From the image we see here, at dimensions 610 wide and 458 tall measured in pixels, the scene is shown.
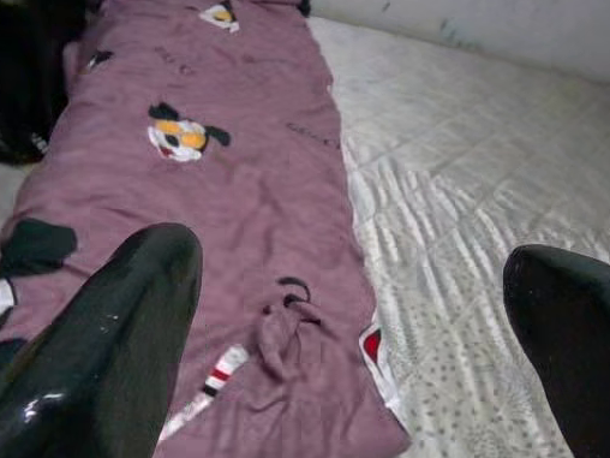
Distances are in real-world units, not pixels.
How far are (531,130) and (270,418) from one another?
1006mm

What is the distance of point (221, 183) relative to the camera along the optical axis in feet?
2.208

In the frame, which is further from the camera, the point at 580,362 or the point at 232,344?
the point at 232,344

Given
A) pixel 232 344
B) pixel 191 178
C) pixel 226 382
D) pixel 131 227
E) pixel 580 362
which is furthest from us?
pixel 191 178

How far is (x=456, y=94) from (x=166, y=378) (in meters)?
1.211

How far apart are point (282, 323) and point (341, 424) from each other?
0.102 meters

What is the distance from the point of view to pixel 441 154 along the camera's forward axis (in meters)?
0.926

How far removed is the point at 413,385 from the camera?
52.4cm

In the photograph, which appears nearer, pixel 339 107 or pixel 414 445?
pixel 414 445

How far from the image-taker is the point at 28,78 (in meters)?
1.085

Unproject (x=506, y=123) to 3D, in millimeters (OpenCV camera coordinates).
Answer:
(472, -248, 1121)

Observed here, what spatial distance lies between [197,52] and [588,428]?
37.77 inches

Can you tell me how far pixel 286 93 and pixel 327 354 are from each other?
58.3 cm

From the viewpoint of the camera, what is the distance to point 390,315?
0.591 metres

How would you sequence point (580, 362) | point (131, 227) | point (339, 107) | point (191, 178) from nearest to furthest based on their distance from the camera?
point (580, 362)
point (131, 227)
point (191, 178)
point (339, 107)

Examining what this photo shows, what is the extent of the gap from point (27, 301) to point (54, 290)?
0.025m

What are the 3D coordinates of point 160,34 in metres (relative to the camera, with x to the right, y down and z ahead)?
(-0.274, -0.370, 0.935)

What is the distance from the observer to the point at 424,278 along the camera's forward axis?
655mm

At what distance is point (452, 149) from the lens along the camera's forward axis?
95.4cm

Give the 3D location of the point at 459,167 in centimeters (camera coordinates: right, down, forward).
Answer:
(29.1, -11.6, 90.6)

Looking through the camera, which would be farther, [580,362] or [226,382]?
[226,382]

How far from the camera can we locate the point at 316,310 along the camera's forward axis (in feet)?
1.690

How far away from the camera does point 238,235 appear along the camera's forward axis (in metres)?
0.602
